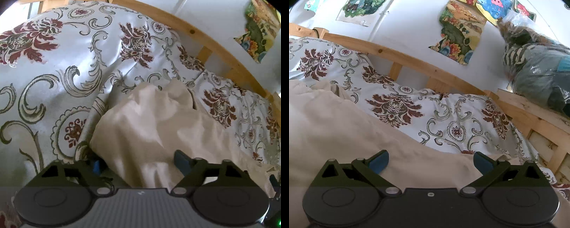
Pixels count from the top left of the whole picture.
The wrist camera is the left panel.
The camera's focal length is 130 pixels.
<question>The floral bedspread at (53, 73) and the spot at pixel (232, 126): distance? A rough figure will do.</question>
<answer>0.49m</answer>
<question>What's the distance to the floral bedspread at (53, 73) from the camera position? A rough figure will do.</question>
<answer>0.14m</answer>
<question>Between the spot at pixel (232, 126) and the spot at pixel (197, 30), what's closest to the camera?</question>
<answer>The spot at pixel (232, 126)</answer>
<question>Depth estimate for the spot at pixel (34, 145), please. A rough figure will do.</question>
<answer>0.11m</answer>
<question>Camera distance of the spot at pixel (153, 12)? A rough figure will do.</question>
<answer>0.40m</answer>
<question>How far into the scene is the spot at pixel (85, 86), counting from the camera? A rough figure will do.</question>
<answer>0.19m</answer>
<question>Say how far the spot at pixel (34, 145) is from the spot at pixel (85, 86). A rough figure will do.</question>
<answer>0.12m</answer>
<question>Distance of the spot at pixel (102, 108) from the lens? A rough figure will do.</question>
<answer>0.17m</answer>
